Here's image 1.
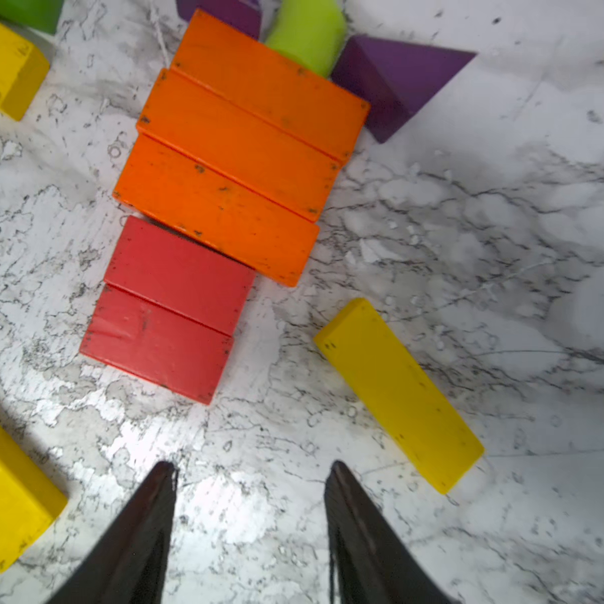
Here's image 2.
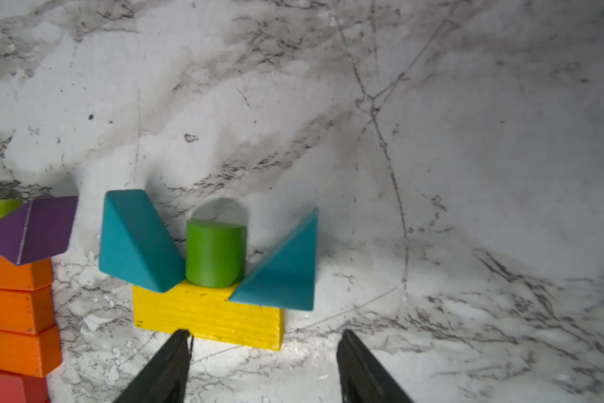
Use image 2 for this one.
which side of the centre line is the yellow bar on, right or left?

left

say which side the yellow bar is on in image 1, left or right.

right

